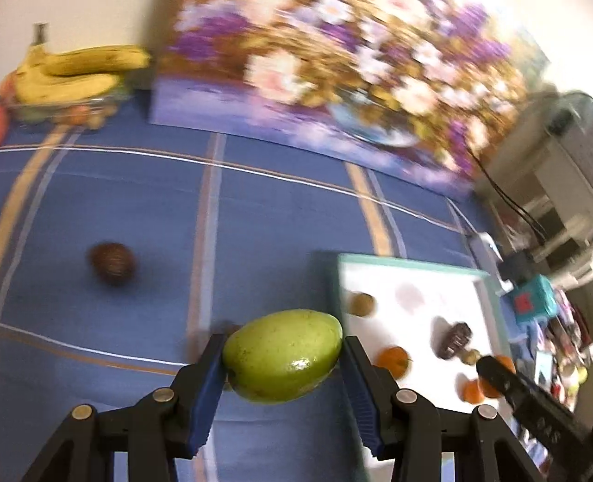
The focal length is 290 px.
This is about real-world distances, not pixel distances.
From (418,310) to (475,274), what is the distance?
0.146m

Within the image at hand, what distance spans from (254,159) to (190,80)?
0.445 feet

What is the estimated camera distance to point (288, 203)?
1.074 feet

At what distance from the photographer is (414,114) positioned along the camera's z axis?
0.381 metres

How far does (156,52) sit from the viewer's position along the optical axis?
313 millimetres

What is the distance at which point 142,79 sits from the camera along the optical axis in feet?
1.122

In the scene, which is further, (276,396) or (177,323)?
(177,323)

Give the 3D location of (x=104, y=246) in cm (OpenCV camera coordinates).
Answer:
(-16.0, 0.2, 19.9)

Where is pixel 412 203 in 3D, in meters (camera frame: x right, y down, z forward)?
(0.192, -0.065, 0.443)

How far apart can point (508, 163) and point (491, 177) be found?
6.3 centimetres

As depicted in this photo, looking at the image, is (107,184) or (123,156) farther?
(123,156)

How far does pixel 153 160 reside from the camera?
0.290 m

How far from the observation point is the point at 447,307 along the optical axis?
0.343m

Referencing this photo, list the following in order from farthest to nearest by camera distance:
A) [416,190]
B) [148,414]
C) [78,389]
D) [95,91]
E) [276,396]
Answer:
1. [416,190]
2. [95,91]
3. [78,389]
4. [276,396]
5. [148,414]

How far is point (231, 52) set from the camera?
11.15 inches

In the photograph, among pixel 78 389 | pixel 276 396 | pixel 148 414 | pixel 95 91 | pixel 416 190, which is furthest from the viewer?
pixel 416 190

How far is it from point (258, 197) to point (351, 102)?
0.632 ft

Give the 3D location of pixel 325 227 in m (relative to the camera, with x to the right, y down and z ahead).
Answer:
(0.033, -0.016, 0.328)

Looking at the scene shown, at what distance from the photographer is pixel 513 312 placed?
1.396 feet

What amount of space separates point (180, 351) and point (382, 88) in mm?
399

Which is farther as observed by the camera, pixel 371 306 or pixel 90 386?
pixel 371 306

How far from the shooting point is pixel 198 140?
0.334 meters

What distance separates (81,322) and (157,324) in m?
0.068
